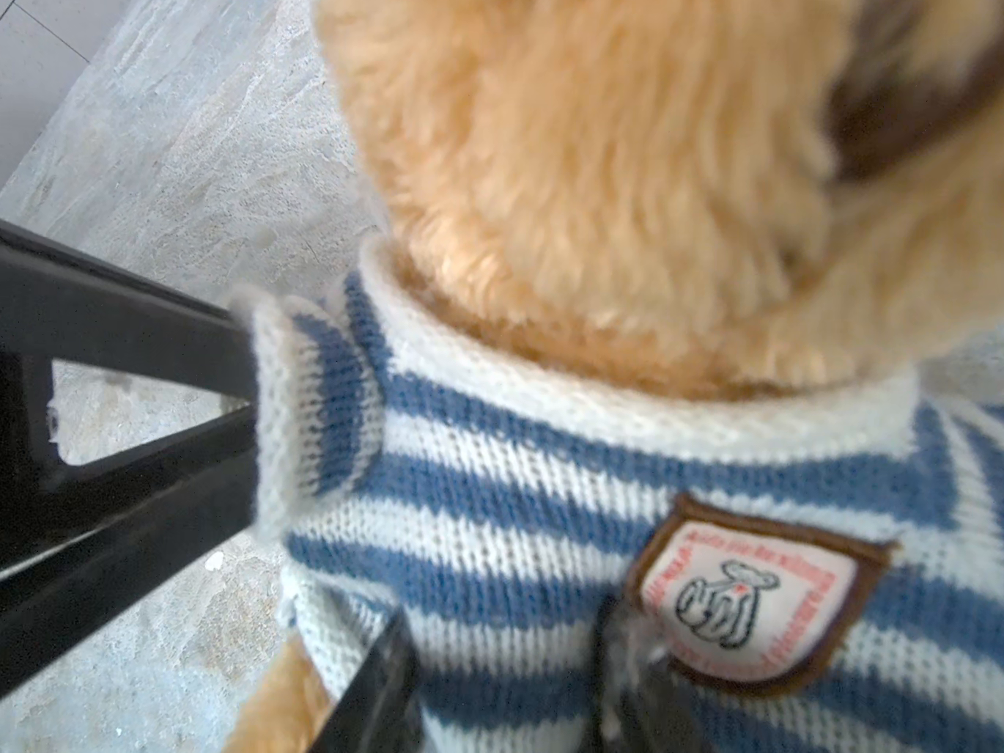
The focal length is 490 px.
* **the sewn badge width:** 3.6cm.
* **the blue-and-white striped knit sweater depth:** 8.2cm.
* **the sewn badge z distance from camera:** 8.1cm.
